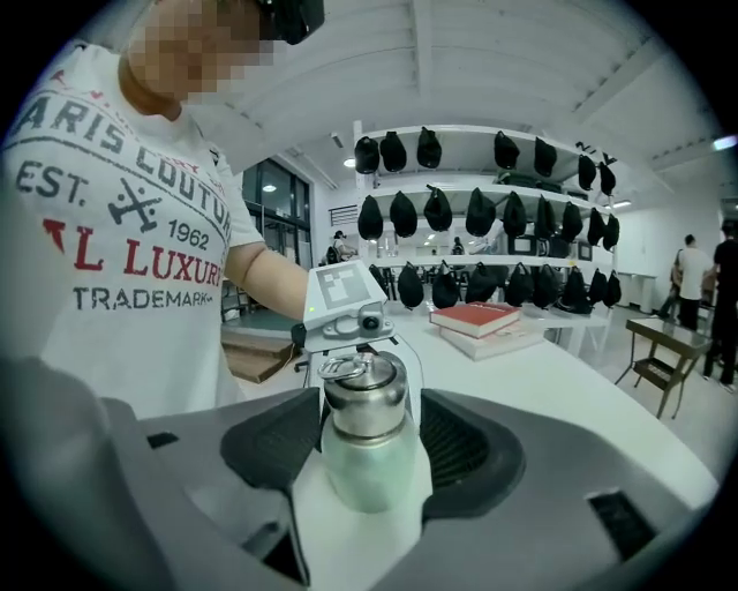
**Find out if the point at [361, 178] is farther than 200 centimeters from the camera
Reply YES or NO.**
NO

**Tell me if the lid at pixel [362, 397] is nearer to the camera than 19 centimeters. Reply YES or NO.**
YES

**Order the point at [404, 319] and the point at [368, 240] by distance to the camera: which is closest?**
The point at [404, 319].

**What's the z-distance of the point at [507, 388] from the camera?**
Close to 23.5 centimeters.

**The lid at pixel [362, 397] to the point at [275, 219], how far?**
Straight line: 545.0 centimeters.

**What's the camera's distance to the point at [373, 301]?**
It's roughly 18.2 centimeters from the lens.

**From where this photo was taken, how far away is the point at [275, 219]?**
Approximately 423.6 centimeters.

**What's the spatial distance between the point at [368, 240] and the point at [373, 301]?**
Roughly 90.1 centimeters in a straight line.

